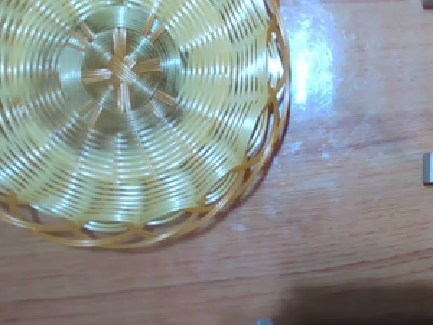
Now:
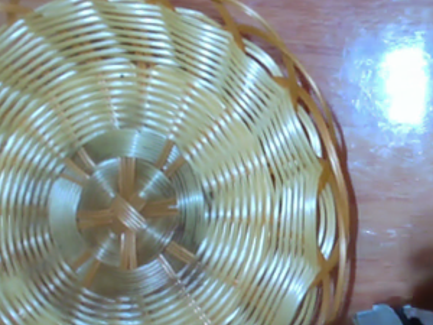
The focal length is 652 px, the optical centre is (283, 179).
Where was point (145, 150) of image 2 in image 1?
[132, 22]
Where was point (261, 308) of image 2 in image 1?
[226, 135]
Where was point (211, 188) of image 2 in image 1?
[186, 50]
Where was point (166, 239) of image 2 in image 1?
[153, 89]
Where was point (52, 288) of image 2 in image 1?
[65, 130]
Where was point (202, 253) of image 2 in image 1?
[181, 98]
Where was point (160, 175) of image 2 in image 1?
[146, 41]
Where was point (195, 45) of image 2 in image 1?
out of view
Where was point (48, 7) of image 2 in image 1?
out of view
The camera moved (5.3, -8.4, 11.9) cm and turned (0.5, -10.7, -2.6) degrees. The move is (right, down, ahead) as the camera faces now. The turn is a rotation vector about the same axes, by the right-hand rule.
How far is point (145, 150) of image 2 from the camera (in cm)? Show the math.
In image 1: (132, 22)
Lens distortion: small
Without the rotation = (132, 22) rotated by (-0.5, 10.7, 2.6) degrees = (263, 28)
Shift in y = 28 − 150 = -122 px
Pixels from centre = 28 − 179 = -151 px
Depth = (focal length × move down − pixels from centre × move ahead) ÷ shift = (652 × (-8.4) − (-151) × 11.9) ÷ (-122) = (-5476.8 − (-1796.9)) ÷ (-122) = -3679.9 ÷ (-122) = 30.2 cm
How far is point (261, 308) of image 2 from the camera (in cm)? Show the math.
In image 1: (226, 135)
Lens distortion: small
Without the rotation = (226, 135) rotated by (-0.5, 10.7, 2.6) degrees = (350, 141)
Shift in y = 141 − 308 = -167 px
Pixels from centre = 141 − 179 = -38 px
Depth = (focal length × move down − pixels from centre × move ahead) ÷ shift = (652 × (-8.4) − (-38) × 11.9) ÷ (-167) = (-5476.8 − (-452.2)) ÷ (-167) = -5024.6 ÷ (-167) = 30.1 cm
